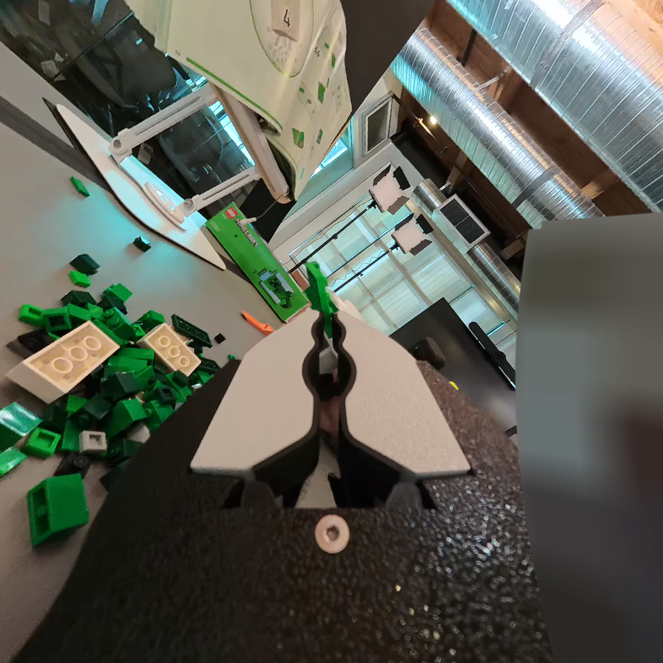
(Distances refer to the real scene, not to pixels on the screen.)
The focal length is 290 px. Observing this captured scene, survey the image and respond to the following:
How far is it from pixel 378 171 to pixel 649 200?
3526 millimetres

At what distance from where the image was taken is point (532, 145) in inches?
94.90

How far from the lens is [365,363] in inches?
3.70

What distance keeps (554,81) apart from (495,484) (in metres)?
2.847

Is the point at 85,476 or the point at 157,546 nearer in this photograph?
the point at 157,546

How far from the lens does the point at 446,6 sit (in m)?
2.867

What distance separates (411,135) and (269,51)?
16.630 ft

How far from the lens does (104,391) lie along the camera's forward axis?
0.116m

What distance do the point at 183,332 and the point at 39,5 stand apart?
12.776 ft

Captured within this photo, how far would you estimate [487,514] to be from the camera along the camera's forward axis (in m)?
0.056

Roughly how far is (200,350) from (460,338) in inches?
131.03

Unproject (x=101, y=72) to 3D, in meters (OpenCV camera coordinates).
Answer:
(-1.674, -1.878, 2.077)

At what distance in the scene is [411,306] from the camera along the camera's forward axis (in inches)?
183.67

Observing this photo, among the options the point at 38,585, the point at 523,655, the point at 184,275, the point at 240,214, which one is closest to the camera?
the point at 523,655

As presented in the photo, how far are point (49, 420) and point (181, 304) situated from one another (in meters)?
0.178

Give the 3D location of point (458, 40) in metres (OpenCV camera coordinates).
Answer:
(1.294, -2.988, 2.994)

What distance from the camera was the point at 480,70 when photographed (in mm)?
2994

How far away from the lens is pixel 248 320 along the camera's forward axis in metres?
0.414

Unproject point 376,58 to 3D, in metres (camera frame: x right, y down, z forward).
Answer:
(0.075, -0.466, 0.494)

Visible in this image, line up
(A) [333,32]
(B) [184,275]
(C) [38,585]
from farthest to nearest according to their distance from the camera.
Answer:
(A) [333,32] → (B) [184,275] → (C) [38,585]

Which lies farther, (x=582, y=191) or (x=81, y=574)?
(x=582, y=191)

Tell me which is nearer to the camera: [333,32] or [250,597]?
[250,597]

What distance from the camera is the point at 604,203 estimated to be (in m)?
2.779
